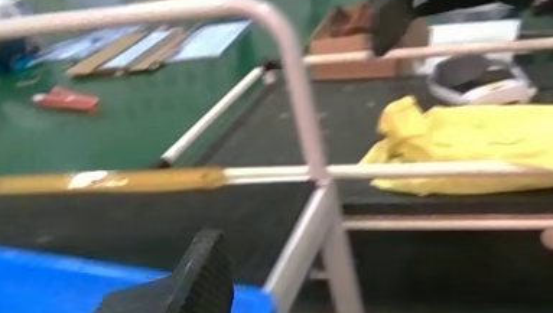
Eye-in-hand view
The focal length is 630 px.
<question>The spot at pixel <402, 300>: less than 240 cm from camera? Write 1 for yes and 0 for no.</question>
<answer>1</answer>
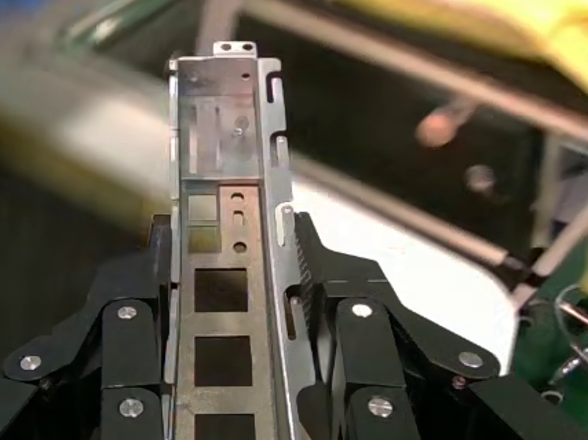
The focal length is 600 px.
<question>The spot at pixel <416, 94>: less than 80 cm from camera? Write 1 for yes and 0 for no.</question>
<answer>0</answer>
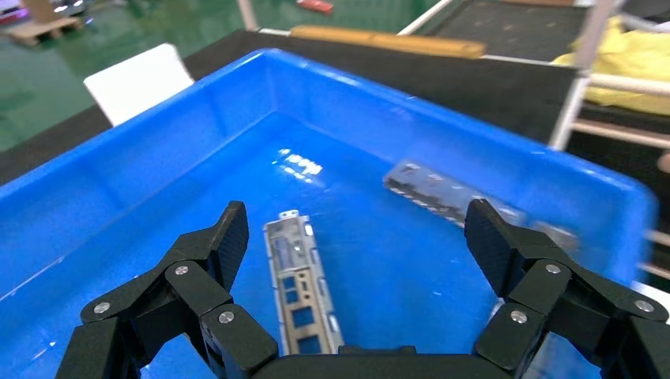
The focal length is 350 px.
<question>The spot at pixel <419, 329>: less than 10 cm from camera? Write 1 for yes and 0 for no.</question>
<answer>0</answer>
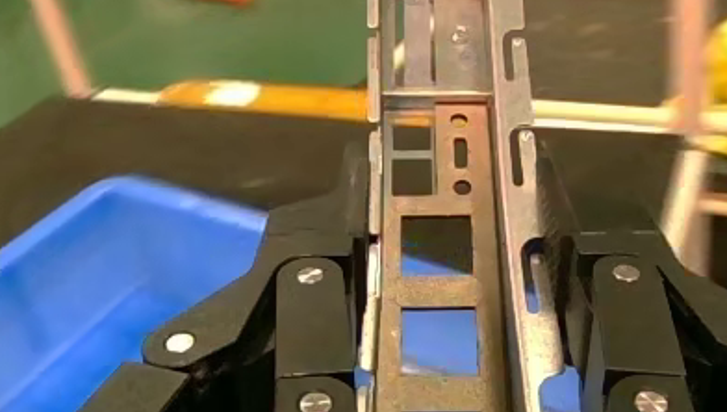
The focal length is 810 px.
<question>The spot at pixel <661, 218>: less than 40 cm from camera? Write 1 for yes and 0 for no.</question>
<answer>0</answer>
